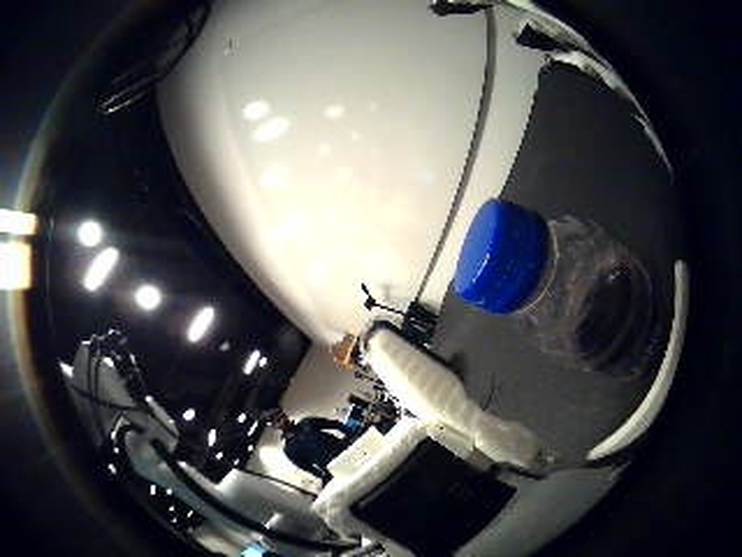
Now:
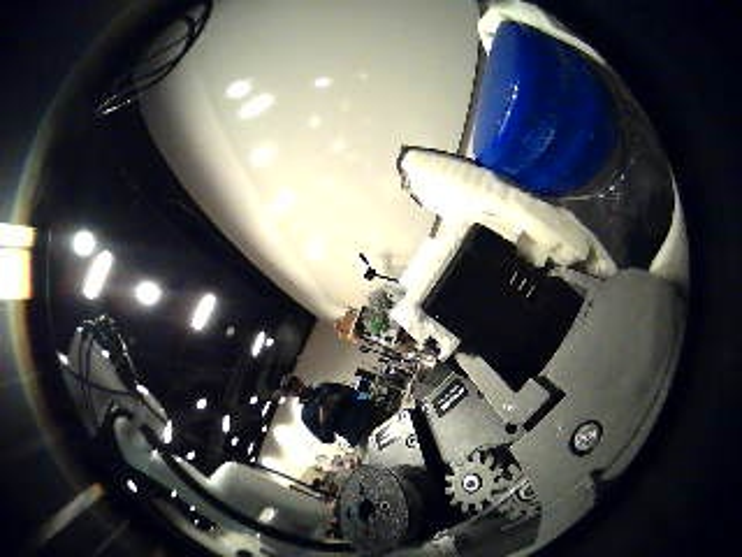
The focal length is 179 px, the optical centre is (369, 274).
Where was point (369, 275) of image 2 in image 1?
[369, 304]
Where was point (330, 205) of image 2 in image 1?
[336, 237]
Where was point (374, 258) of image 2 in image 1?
[375, 288]
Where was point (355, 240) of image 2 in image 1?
[357, 270]
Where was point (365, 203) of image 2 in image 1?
[369, 238]
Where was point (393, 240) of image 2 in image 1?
[393, 272]
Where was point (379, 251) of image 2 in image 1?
[379, 282]
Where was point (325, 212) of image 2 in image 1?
[331, 242]
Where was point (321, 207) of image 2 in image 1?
[327, 238]
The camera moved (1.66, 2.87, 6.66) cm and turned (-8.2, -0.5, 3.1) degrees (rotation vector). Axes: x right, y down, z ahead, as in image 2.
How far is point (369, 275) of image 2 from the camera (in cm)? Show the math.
Match in image 1: (369, 304)
Lens distortion: small
With the camera's turn undone = (369, 304) rotated by (8.2, 0.5, -3.1) degrees = (371, 278)
Parallax in y = 278 − 275 = 3 px, too small to triangulate
Estimated depth ≈ 136.5 cm
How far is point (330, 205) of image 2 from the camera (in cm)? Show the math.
Match in image 1: (336, 237)
Lens distortion: small
With the camera's turn undone = (336, 237) rotated by (8.2, 0.5, -3.1) degrees = (334, 211)
Parallax in y = 211 − 205 = 6 px, too small to triangulate
Estimated depth ≈ 107.8 cm
